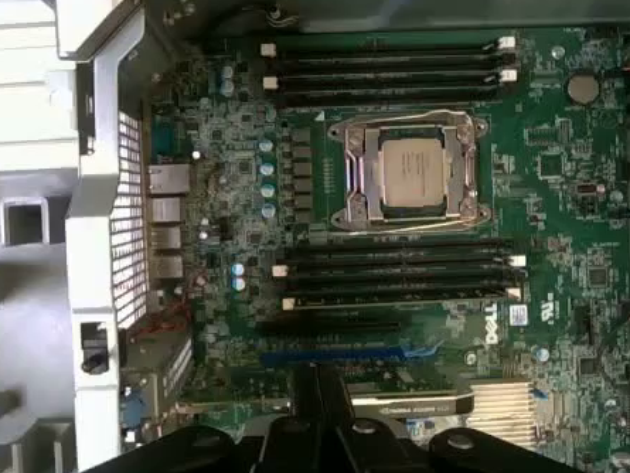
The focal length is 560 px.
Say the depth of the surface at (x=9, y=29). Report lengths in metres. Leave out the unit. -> 0.359
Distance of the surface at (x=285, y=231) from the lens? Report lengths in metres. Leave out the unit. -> 0.358
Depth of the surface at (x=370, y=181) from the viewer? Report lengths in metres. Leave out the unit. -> 0.354
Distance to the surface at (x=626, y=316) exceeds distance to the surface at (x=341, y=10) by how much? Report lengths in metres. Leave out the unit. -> 0.051
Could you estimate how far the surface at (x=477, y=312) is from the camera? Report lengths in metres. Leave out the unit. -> 0.370
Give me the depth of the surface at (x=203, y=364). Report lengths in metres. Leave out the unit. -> 0.353
